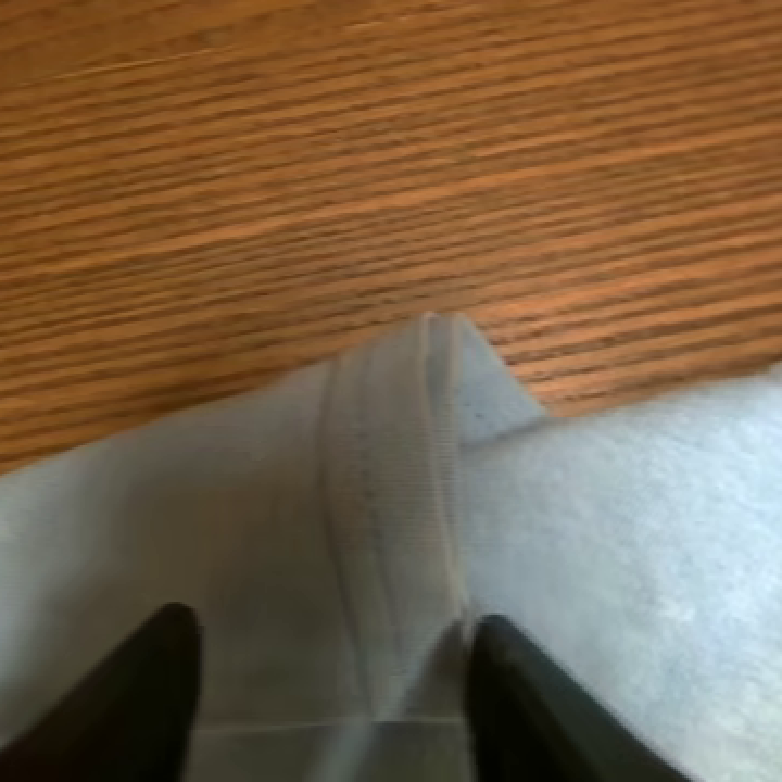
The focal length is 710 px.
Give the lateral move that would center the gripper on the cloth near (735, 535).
5.9 centimeters to the right
